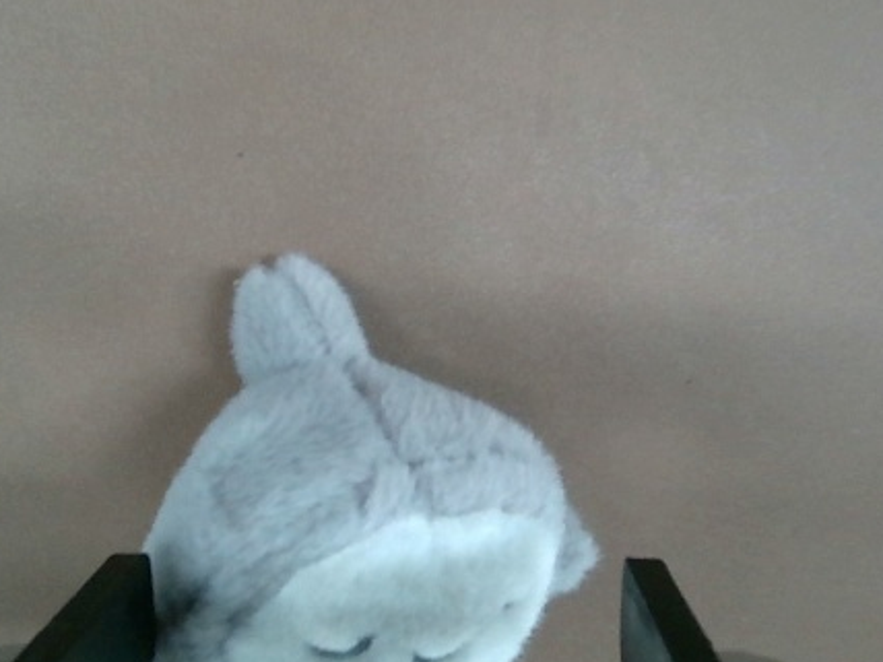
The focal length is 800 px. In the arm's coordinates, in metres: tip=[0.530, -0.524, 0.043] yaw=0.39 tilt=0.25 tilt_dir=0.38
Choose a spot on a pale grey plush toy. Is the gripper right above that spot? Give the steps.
Pale grey plush toy: pixel (364, 541)
Spot straight below the gripper: (387, 603)
Error right in the picture ≈ -0.007 m
Error up in the picture ≈ 0.022 m
Picture right, in the arm's axes = (cos(yaw), sin(yaw)) = (cos(0.39), sin(0.39)) = (0.925, 0.380)
Picture up, in the arm's axes = (-sin(yaw), cos(yaw)) = (-0.380, 0.925)
Move = error right × picture right + error up × picture up = -0.007 × (0.925, 0.380) + 0.022 × (-0.380, 0.925) = (-0.015, 0.018) m
New position = tip + move = (0.530, -0.524) + (-0.015, 0.018) = (0.515, -0.506) m
Distance to move = √((-0.015)² + 0.018²) = 0.023 m
Lined up (within 0.02 m)? 0.023 ≥ 0.02, so no
